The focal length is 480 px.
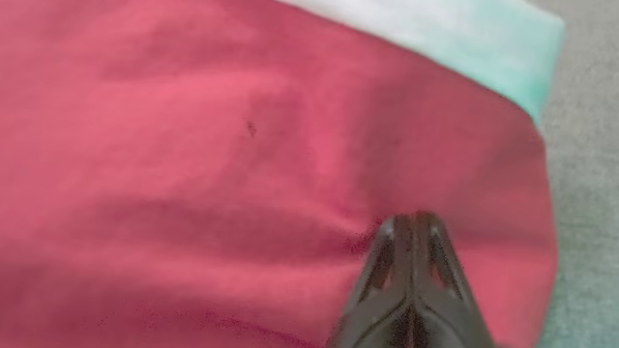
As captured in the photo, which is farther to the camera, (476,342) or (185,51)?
(185,51)

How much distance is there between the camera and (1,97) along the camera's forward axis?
117 millimetres

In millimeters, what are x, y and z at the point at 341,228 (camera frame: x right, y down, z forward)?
(7, 12, 102)

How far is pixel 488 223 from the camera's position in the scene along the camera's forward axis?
0.098 m

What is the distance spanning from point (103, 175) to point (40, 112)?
2.6 cm

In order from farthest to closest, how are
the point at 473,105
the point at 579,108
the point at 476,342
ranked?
the point at 579,108 > the point at 473,105 > the point at 476,342

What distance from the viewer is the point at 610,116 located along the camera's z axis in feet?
0.439

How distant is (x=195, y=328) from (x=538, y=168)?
7.6cm

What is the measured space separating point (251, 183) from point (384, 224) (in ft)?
0.094

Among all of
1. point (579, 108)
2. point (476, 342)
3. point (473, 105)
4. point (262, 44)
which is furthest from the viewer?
point (579, 108)

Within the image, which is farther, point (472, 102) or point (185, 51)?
point (185, 51)

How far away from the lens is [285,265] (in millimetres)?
99

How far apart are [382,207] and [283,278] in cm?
2.6

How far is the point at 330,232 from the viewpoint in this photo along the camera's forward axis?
0.332ft

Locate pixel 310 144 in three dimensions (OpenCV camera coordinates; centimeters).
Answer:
(0.1, -0.7, 10.9)

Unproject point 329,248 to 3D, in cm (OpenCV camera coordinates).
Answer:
(0.4, 1.6, 10.1)

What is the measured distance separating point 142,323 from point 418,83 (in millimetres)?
70

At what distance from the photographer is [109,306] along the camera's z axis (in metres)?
0.094

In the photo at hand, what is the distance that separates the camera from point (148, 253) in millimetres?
96

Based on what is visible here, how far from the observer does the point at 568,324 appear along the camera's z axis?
9.2cm

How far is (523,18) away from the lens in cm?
10.3
